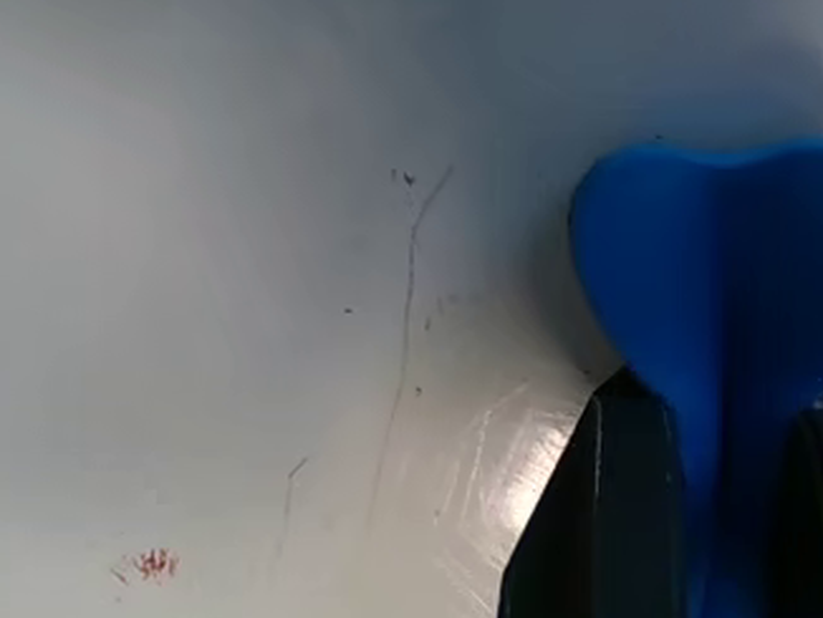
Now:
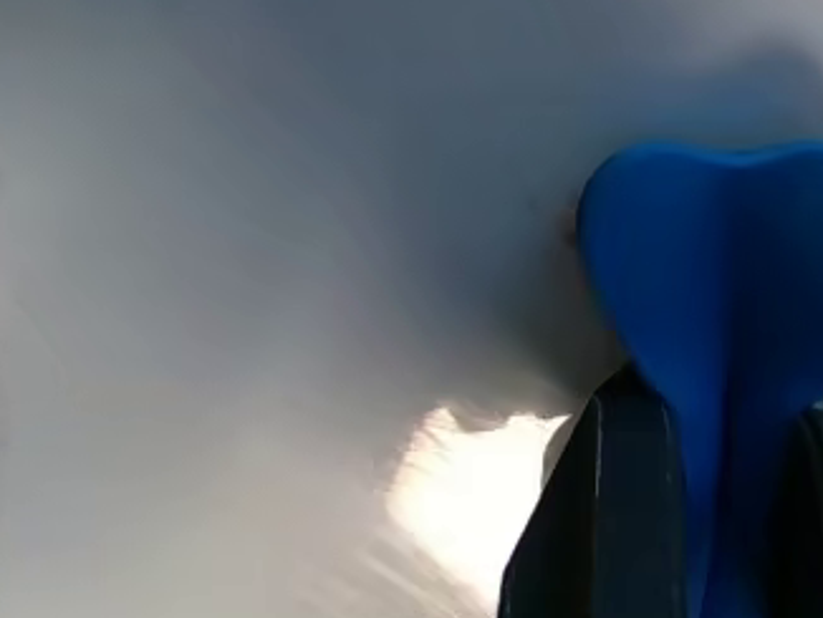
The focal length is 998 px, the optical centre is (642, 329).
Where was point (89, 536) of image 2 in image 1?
[454, 459]
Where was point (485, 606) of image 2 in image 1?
hidden
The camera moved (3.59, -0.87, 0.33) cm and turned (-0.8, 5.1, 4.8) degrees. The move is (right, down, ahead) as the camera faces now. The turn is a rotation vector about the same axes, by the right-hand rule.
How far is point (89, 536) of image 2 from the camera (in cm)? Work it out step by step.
Same point in image 1: (454, 459)
Lens distortion: small
Corrected for the turn = (454, 459) rotated by (0.8, -5.1, -4.8) degrees = (372, 467)
Parallax in x = 372 - 89 = 283 px
Pixels from centre = 372 - 642 = -270 px
Depth = (focal length * move right - pixels from centre * move ahead) / parallax = (998 * 3.59 - (-270) * 0.33) / 283 = (3582.82 - (-89.1)) / 283 = 3671.92 / 283 = 13.0 cm
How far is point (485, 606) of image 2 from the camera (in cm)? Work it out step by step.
Same point in image 1: hidden, so can't triangulate
Depth ~ 14.6 cm
